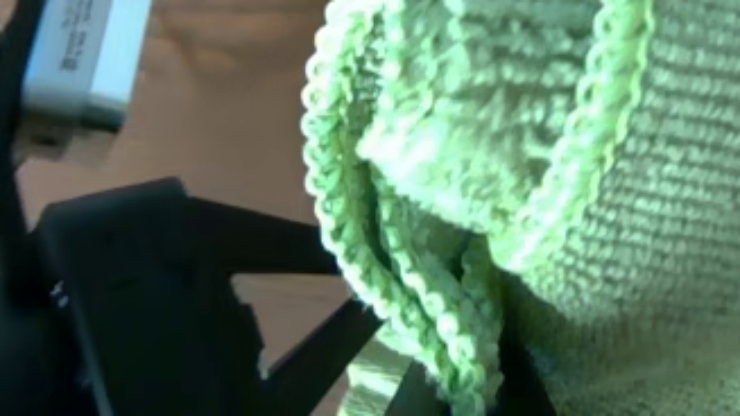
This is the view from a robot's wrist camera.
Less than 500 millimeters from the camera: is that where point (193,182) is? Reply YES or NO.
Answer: YES
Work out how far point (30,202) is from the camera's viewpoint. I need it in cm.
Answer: 46.6 centimeters
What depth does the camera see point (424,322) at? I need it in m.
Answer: 0.075 meters
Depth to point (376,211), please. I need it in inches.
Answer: 3.0 inches
